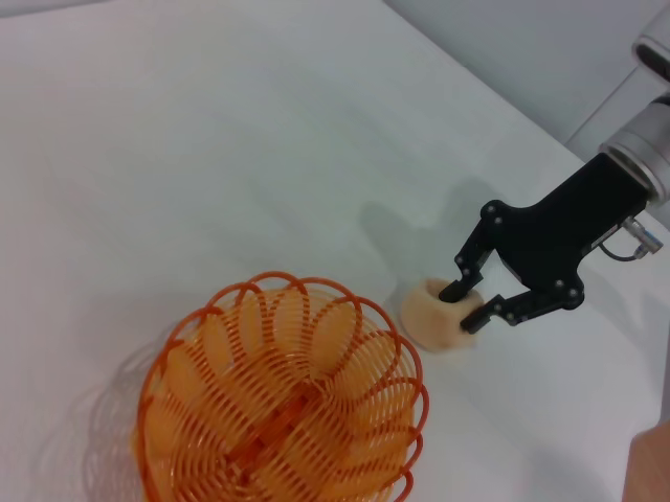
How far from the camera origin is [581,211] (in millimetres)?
380

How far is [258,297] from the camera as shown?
35.3 cm

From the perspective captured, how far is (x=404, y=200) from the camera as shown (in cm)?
58.0

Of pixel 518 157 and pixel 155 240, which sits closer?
pixel 155 240

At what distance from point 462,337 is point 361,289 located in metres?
0.080

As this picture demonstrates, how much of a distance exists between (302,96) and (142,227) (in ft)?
0.863

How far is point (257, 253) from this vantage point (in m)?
0.440

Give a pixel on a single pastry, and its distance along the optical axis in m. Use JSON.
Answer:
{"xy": [440, 315], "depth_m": 0.429}

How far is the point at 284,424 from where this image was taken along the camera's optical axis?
341 mm

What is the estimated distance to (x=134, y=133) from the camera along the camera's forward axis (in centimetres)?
45.8

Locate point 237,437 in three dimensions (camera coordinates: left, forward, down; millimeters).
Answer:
(46, 323, 93)

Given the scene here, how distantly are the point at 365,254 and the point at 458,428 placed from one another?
0.148 metres

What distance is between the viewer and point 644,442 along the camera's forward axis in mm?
516

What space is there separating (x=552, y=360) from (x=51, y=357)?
15.21 inches

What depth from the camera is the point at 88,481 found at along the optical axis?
11.41 inches

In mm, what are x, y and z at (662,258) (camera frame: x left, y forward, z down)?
(-403, 777, 6)

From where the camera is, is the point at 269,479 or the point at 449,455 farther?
the point at 449,455

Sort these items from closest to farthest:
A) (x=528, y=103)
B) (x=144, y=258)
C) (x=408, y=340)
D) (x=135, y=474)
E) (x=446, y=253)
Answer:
(x=135, y=474) → (x=144, y=258) → (x=408, y=340) → (x=446, y=253) → (x=528, y=103)
